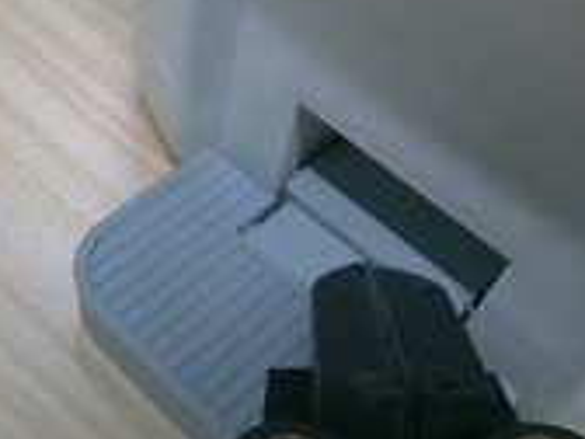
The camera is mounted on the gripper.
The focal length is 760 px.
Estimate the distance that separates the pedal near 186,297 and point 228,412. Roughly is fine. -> 2 centimeters
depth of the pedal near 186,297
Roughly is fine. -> 12 centimeters
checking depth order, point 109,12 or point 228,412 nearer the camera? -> point 228,412
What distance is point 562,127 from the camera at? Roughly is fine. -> 9 centimeters
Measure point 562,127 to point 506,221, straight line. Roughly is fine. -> 2 centimeters
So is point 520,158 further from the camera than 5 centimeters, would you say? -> yes
